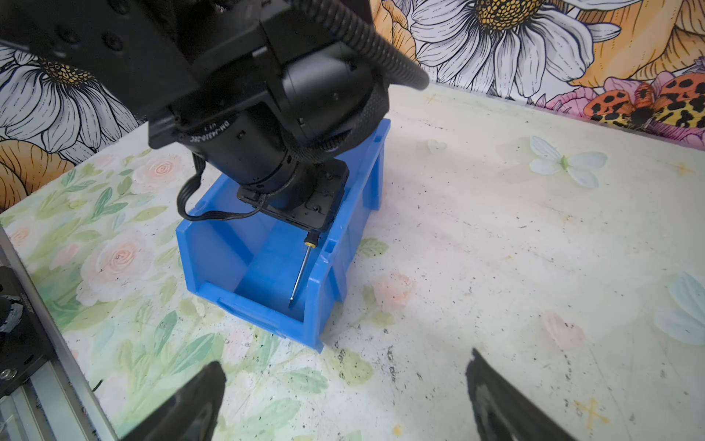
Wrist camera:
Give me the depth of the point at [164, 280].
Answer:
That's 333 mm.
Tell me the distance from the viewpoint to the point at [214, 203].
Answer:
Somewhere near 252 mm.
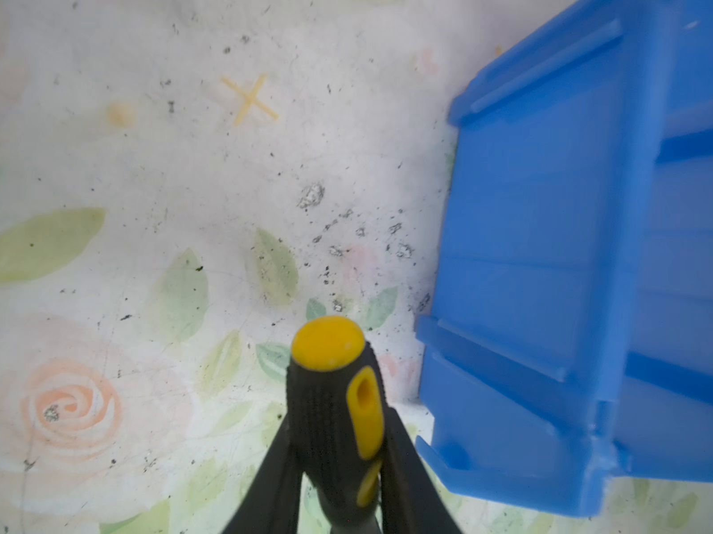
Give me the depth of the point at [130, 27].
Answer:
That's 138 mm.
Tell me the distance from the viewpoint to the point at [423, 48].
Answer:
Somewhere near 191 mm.
